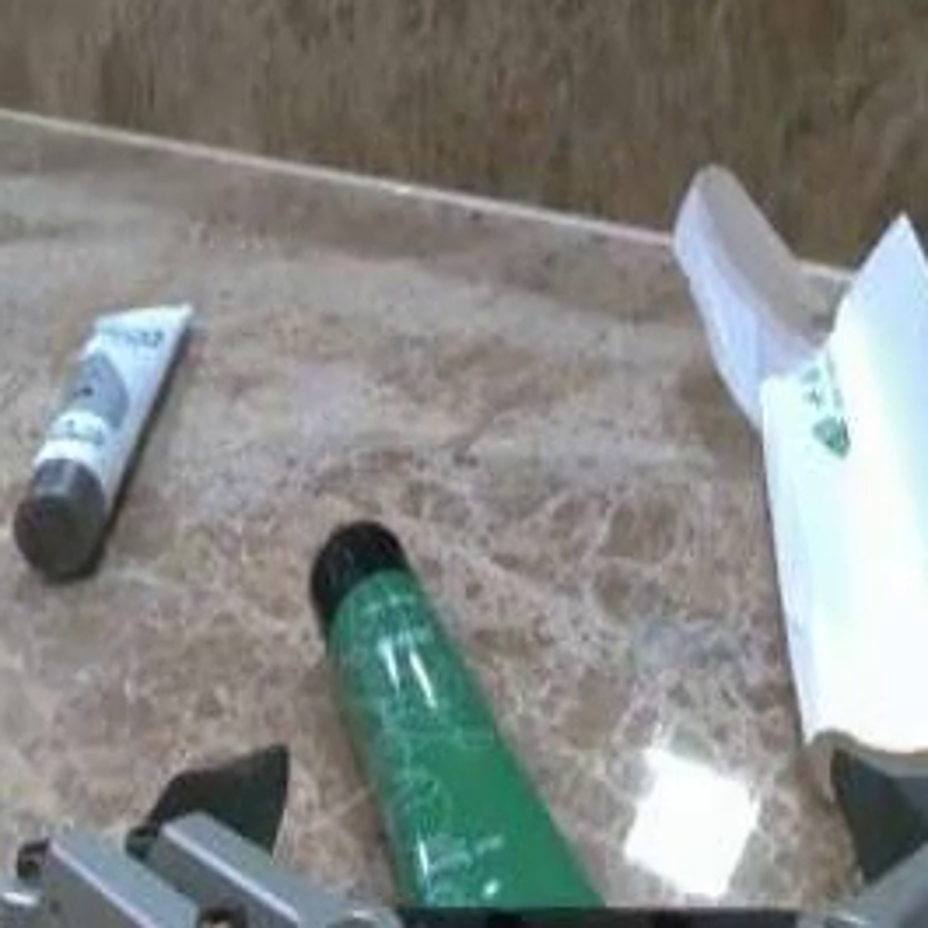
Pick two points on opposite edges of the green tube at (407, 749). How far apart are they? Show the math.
Physical size ≈ 2.6 cm
Edges: (365, 773), (487, 705)
Apparent size = √((487 − 365)² + (773 − 705)²) = 140 px
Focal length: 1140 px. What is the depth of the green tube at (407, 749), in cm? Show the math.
Distance = focal length × physical size ÷ apparent size = 1140 × 2.6 ÷ 140 = 21.2 cm
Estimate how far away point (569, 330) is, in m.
0.377
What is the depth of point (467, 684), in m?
0.236
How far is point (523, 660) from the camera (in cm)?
26.8
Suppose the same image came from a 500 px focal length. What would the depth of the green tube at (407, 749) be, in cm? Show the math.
Distance = focal length × physical size ÷ apparent size = 500 × 2.6 ÷ 140 = 9.3 cm
